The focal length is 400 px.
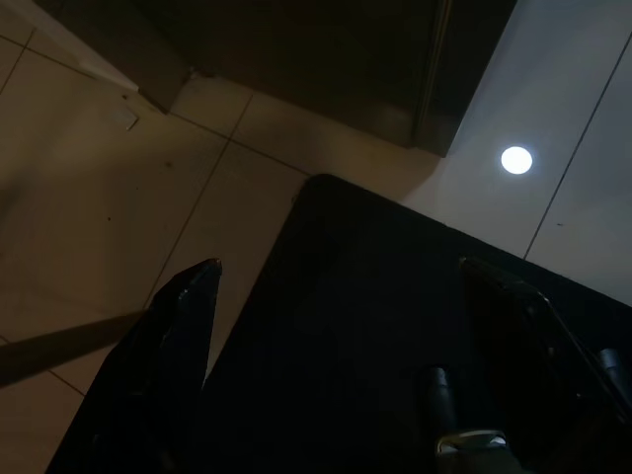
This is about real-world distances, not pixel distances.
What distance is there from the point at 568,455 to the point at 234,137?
0.799 metres

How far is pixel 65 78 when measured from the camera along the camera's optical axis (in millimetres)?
882

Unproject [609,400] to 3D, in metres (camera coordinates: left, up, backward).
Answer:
(-0.047, -0.026, -0.062)

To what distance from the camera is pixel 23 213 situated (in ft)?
2.837

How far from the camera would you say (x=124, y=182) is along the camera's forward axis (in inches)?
32.59

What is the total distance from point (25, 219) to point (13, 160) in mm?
144

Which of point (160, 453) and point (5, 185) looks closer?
point (160, 453)

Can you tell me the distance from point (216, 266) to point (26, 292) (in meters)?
0.939

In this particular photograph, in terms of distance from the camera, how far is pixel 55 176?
0.858m

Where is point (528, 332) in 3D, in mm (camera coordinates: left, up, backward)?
(-41, -18, -76)

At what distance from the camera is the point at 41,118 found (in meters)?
0.879

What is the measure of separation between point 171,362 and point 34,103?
106.9 centimetres

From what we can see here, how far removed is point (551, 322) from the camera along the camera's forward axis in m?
0.076

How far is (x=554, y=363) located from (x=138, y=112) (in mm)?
932

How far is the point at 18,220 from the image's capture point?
86.6 cm

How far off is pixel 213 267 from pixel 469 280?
68 mm

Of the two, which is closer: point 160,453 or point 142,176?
point 160,453

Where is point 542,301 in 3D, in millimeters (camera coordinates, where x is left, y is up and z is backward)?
(-47, -13, -81)

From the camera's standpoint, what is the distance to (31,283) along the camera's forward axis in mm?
832

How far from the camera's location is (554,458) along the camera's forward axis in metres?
0.070
